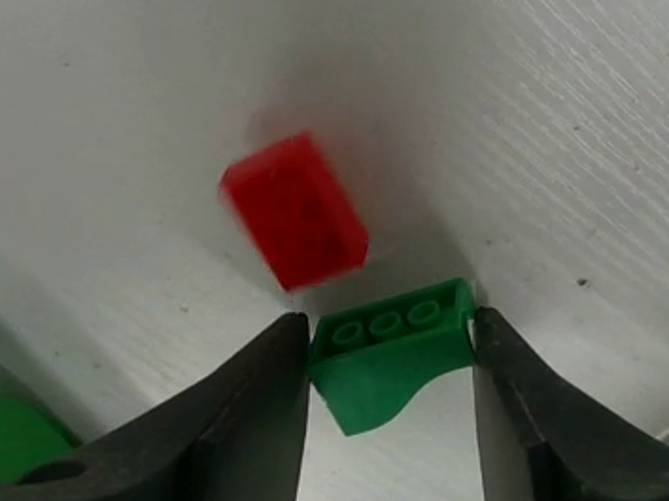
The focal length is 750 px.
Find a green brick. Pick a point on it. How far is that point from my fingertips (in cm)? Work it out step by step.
Where the fingertips would meet: at (391, 327), depth: about 14.9 cm
Green brick: at (382, 348), depth: about 13.7 cm
Forward = object depth - fingertip depth = 13.7 - 14.9 = -1.2 cm
Right of the fingertips: about -0.1 cm
Down from the fingertips: about 0.2 cm
Distance = sqrt(forward^2 + right^2 + down^2) = sqrt((-1.2)^2 + (-0.1)^2 + 0.2^2) = 1.2 cm
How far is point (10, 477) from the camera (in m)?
0.157
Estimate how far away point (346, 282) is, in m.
0.149
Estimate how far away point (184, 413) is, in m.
0.093
